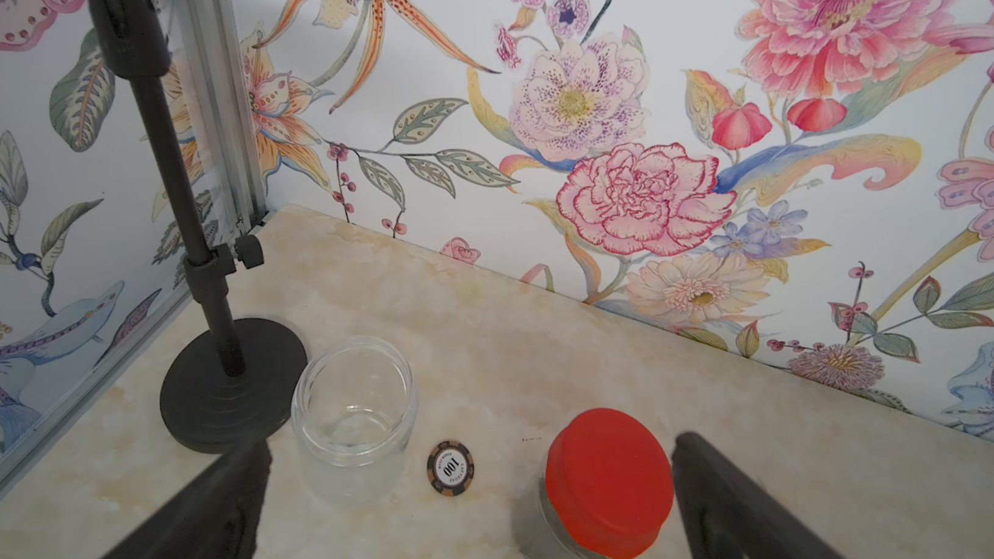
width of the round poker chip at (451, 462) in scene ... 1.6 inches.
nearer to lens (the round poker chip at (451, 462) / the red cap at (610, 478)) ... The red cap.
